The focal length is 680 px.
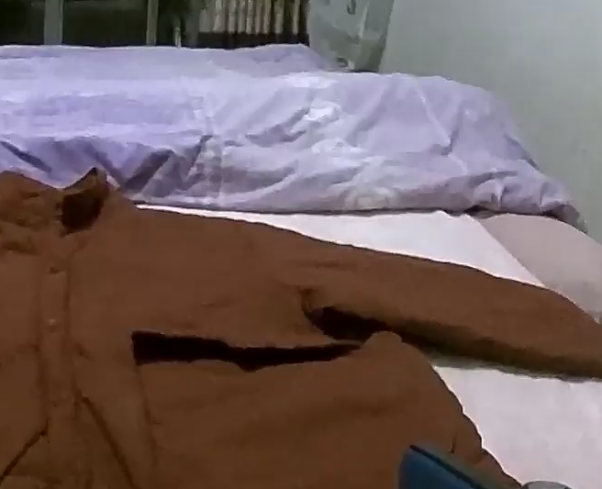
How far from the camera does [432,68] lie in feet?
7.740

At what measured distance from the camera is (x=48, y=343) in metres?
0.472

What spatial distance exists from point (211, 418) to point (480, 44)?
1.919m

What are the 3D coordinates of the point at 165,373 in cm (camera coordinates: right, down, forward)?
(-9.2, 8.8, 45.6)

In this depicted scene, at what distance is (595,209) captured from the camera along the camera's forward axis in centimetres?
160.4

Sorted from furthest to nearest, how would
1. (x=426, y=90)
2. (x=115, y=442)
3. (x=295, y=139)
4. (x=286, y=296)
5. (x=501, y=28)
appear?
(x=501, y=28)
(x=426, y=90)
(x=295, y=139)
(x=286, y=296)
(x=115, y=442)

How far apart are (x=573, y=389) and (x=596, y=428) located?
0.186ft

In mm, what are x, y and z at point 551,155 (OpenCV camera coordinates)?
(683, -244, 1766)

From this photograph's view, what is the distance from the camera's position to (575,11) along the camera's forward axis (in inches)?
64.18

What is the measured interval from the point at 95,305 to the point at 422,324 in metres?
0.268

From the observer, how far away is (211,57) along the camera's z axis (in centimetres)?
192.7

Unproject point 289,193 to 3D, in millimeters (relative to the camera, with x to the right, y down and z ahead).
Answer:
(-14, -65, 868)

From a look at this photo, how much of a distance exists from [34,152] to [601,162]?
1.330 m

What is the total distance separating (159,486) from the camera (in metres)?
0.355

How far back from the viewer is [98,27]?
3.552m

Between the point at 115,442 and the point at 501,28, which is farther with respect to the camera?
the point at 501,28

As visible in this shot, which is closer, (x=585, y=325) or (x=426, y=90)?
(x=585, y=325)

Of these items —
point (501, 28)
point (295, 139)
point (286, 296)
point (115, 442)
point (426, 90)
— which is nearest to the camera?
point (115, 442)

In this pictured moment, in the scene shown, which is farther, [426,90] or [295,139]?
[426,90]

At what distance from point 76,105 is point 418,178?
51.4cm

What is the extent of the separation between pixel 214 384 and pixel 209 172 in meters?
0.452

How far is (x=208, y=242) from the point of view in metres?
0.655

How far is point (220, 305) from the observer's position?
1.762 ft
